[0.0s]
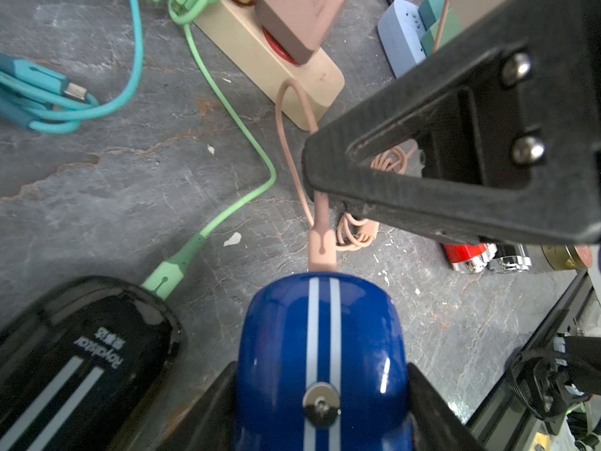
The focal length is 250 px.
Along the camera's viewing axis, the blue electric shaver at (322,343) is 2.8 in out.
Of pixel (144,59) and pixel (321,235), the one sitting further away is pixel (144,59).
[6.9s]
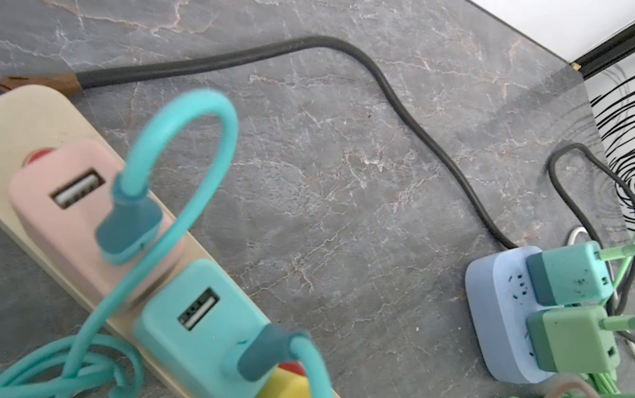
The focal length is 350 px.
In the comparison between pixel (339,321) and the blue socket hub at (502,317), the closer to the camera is pixel (339,321).
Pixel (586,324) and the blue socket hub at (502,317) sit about 2.0 in from each other.
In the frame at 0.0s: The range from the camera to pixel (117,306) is 3.9 in.
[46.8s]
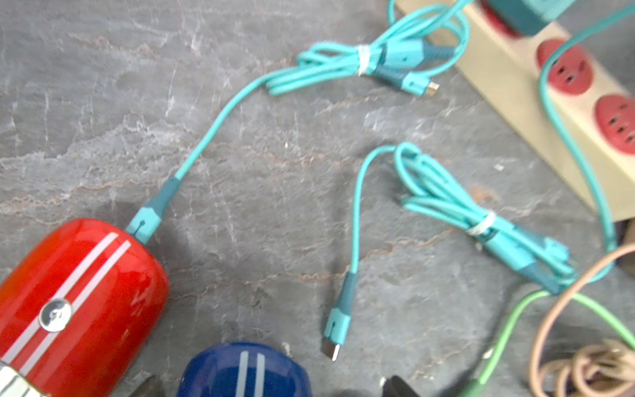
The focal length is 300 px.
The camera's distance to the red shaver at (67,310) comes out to 3.7 in.
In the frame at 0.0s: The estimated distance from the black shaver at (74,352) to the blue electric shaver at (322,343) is 3.2 in.
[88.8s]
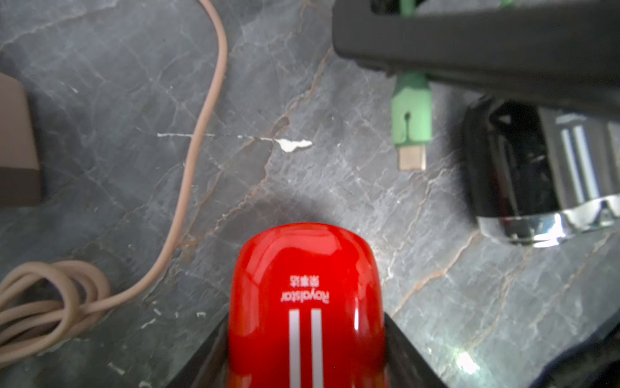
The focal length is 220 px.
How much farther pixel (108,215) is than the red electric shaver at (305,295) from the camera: 0.9 in.
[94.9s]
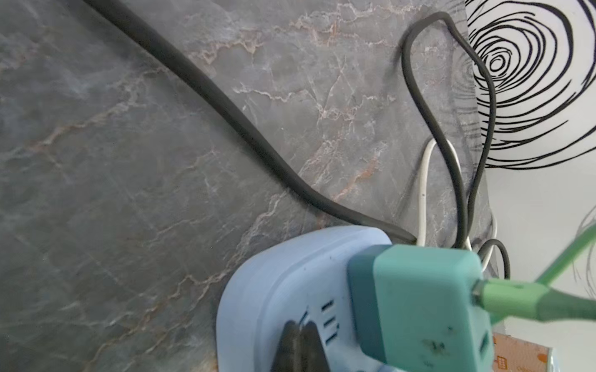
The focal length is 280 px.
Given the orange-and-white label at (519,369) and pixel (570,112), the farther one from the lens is pixel (570,112).
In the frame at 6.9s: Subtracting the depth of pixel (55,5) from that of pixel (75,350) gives -3.9 in.
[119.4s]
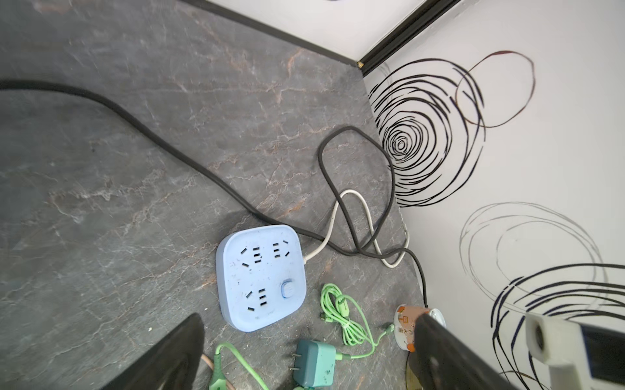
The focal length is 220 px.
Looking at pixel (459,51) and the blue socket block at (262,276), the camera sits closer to the blue socket block at (262,276).
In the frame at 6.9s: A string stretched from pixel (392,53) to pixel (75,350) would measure 12.5 in.
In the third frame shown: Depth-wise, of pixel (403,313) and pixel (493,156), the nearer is pixel (403,313).
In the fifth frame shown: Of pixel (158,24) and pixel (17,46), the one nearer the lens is pixel (17,46).
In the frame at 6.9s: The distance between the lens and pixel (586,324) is 8.9 in.
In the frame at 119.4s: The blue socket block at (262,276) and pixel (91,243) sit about 5.9 in from each other.
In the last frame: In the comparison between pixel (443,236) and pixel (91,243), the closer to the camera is pixel (91,243).
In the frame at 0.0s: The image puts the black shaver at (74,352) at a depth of 3.5 in.
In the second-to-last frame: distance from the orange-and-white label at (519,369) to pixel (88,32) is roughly 17.0 in
